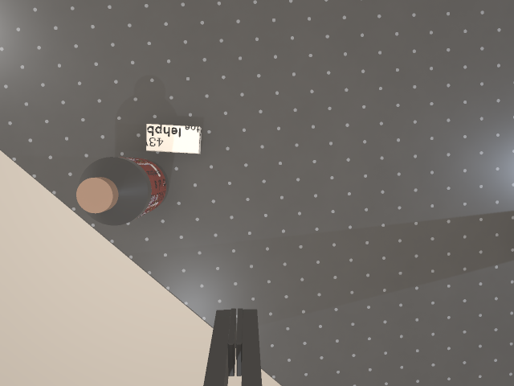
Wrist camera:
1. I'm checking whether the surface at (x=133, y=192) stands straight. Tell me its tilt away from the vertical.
37 degrees
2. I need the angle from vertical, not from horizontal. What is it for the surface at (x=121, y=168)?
37 degrees
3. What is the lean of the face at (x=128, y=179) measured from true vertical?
37 degrees
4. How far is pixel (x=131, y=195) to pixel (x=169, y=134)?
4.4 inches
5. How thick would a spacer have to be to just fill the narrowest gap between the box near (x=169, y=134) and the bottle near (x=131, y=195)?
0.4 inches
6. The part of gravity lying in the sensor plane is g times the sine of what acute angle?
5 degrees
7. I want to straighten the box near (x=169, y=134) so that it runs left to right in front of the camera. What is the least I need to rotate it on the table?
3 degrees
